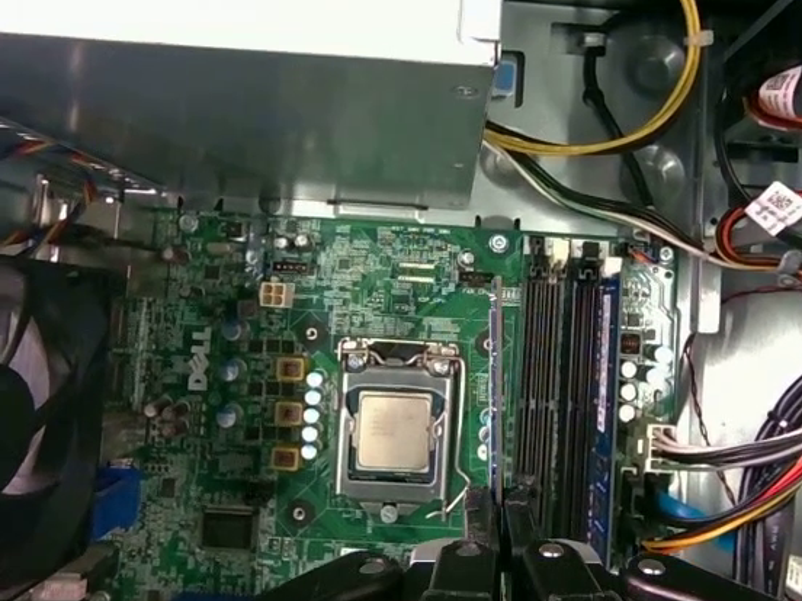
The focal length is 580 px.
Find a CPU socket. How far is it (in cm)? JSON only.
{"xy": [401, 385], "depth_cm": 23.8}
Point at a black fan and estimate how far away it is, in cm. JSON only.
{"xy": [53, 305], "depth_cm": 17.1}
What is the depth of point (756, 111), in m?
0.208
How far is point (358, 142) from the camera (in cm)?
16.4
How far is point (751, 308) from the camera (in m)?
0.264
